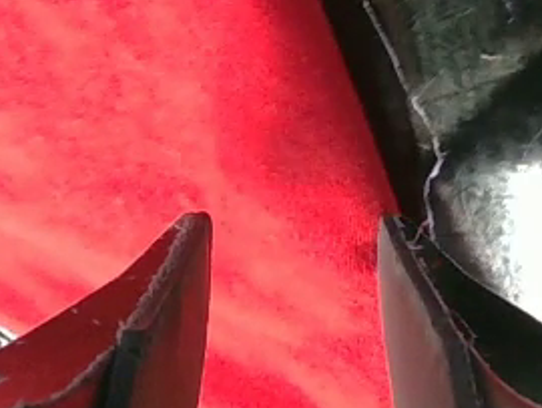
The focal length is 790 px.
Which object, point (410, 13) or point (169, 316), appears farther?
point (410, 13)

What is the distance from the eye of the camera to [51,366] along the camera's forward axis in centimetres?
8.2

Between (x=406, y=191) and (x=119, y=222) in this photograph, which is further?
(x=119, y=222)

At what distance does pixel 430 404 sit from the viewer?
92 millimetres

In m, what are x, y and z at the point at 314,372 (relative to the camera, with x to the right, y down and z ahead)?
(0.011, 0.040, 0.195)

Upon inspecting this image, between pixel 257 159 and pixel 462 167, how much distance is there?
3.9 centimetres

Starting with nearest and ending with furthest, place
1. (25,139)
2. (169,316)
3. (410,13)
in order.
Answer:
(169,316)
(410,13)
(25,139)

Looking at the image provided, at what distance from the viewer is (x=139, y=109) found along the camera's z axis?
0.520 feet

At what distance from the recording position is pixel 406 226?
138 mm

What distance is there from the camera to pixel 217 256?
0.18 meters

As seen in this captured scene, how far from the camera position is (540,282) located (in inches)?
6.01

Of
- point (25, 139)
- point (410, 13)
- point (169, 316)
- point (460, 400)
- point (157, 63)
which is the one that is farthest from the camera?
point (25, 139)

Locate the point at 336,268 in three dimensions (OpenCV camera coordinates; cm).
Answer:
(1.4, 1.3, 16.4)

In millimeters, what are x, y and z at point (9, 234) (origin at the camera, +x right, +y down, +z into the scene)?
(-77, 8, 237)

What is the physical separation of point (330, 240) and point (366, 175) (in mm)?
19

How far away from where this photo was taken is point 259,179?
6.14 inches

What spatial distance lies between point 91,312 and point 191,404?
0.113ft

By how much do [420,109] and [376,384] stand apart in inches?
2.86

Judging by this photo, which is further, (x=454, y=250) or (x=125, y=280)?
(x=454, y=250)

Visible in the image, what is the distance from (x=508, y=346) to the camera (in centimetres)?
8.6

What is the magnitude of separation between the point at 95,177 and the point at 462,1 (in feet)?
0.32

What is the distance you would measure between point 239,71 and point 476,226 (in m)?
0.06

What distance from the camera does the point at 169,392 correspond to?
0.345 ft
